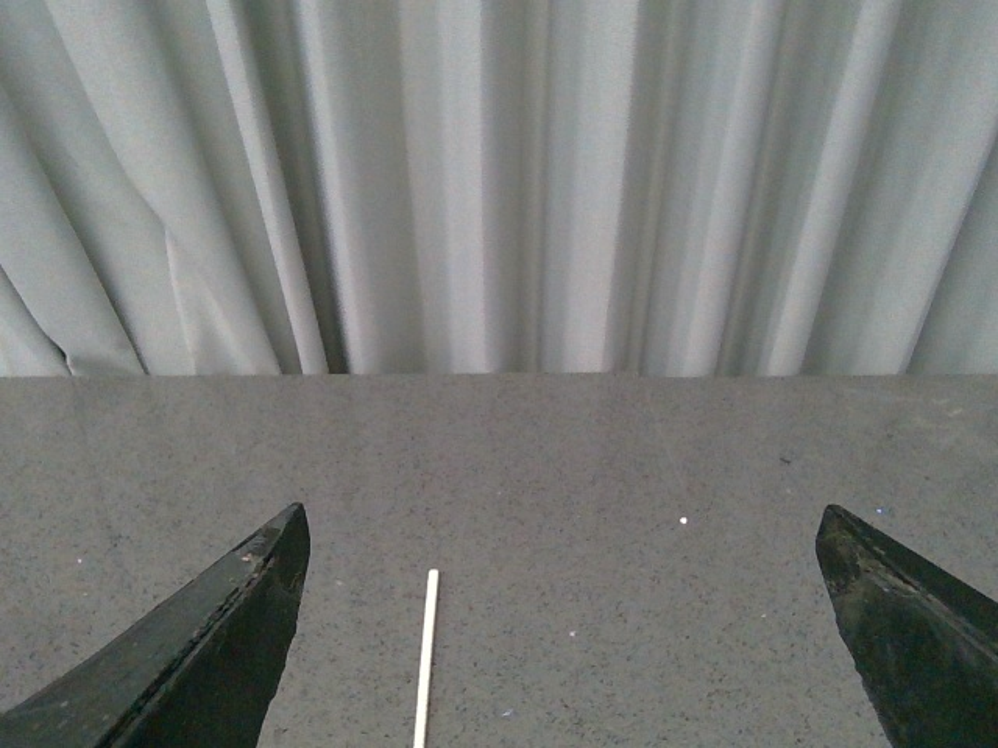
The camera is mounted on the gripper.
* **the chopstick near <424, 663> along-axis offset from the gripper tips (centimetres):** 17.0
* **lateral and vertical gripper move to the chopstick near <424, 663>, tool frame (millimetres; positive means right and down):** [-55, 276]
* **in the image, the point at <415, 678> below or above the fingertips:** below
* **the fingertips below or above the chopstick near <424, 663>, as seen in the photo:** above
